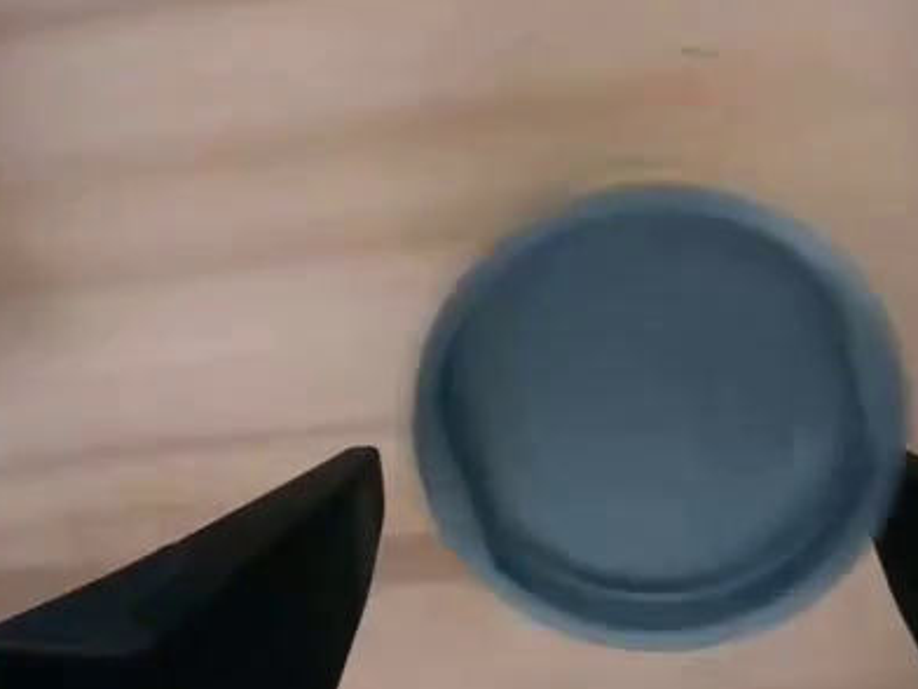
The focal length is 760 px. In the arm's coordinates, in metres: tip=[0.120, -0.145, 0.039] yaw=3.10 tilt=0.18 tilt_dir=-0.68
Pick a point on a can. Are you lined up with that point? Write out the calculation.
Can: pixel (659, 399)
Where the gripper would land: (635, 473)
Offset right in the picture ≈ 0.002 m
Offset up in the picture ≈ 0.012 m
Picture right, in the arm's axes = (cos(yaw), sin(yaw)) = (cos(3.10), sin(3.10)) = (-0.999, 0.042)
Picture up, in the arm's axes = (-sin(yaw), cos(yaw)) = (-0.042, -0.999)
Move = offset right × picture right + offset up × picture up = 0.002 × (-0.999, 0.042) + 0.012 × (-0.042, -0.999) = (-0.003, -0.012) m
Target = tip + move = (0.120, -0.145) + (-0.003, -0.012) = (0.117, -0.157) m
Length of the move = √((-0.003)² + (-0.012)²) = 0.012 m
Lined up (within 0.02 m)? 0.012 < 0.02, so yes
